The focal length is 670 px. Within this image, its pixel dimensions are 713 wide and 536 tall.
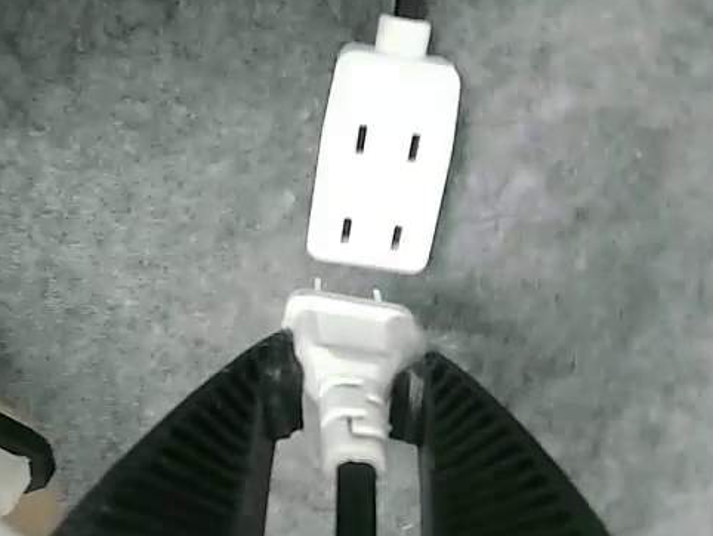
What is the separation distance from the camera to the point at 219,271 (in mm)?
190

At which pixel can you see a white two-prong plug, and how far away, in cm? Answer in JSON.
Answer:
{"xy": [345, 323], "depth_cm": 13.2}

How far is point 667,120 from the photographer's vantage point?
0.176 m

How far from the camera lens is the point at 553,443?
0.223 meters

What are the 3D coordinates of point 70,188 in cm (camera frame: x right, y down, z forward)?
(-7.5, -2.1, 17.7)

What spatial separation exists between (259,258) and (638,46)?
0.114 m

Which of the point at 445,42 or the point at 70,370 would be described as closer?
the point at 445,42

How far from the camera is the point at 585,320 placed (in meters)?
0.202

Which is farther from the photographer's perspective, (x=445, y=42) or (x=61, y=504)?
(x=61, y=504)

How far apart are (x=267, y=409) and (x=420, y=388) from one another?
2.7 cm

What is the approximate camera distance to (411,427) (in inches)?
4.70

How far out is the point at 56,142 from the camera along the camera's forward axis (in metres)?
0.172

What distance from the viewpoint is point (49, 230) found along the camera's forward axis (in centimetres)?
18.2

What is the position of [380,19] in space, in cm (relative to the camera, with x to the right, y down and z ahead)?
(0.6, -5.7, 15.4)

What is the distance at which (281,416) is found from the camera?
0.390ft

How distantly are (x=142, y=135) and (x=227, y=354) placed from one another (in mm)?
69

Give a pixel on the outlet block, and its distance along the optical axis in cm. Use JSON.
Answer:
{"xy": [385, 173], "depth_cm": 16.1}

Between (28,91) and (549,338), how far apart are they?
0.520ft

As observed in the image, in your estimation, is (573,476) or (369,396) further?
(573,476)
